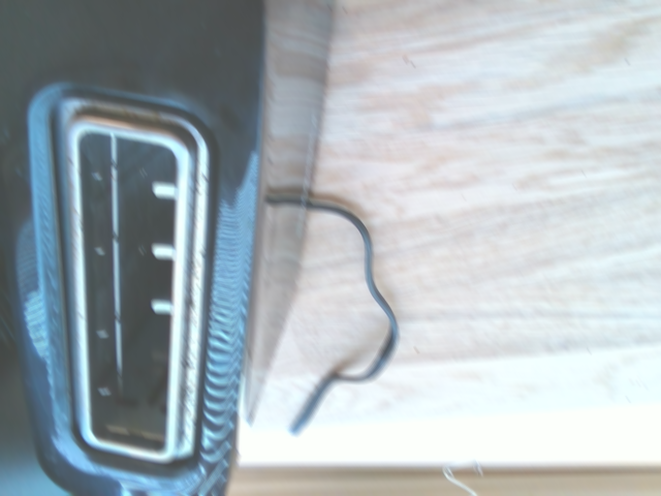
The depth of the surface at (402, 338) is 367 mm.
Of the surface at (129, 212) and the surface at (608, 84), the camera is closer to the surface at (129, 212).
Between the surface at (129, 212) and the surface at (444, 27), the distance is 165 mm.
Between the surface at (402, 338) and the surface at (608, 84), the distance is 172 mm.
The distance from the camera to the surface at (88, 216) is 195 mm.
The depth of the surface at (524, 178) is 314 mm.
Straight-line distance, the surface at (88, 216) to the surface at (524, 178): 211 mm.
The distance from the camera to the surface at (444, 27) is 286 mm.
